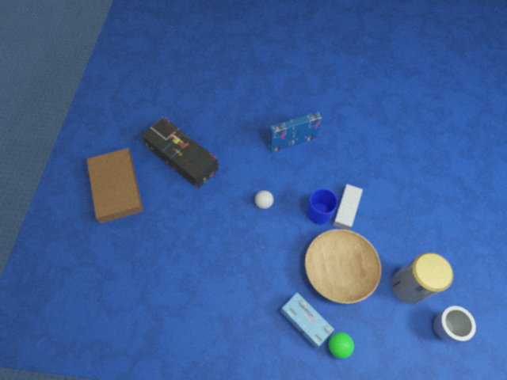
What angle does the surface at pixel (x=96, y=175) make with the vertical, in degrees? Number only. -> 90
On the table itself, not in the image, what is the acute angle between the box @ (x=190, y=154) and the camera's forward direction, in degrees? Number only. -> 50
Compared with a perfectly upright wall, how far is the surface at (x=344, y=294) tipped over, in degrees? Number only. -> 60
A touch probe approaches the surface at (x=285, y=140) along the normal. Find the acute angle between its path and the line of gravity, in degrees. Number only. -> 90
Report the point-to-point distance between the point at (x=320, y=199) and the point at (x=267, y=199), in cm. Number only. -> 11.2
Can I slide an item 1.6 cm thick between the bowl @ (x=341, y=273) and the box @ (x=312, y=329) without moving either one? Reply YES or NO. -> YES
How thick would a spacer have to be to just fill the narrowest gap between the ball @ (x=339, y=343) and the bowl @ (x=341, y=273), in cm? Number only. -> 5.0
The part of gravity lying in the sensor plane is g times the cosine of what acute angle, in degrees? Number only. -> 63
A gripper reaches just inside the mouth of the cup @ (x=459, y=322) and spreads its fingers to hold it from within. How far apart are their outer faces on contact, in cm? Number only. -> 4.6
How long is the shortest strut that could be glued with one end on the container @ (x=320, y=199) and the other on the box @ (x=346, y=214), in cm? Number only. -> 0.9
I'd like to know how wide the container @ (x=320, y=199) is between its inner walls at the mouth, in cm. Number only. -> 5.1
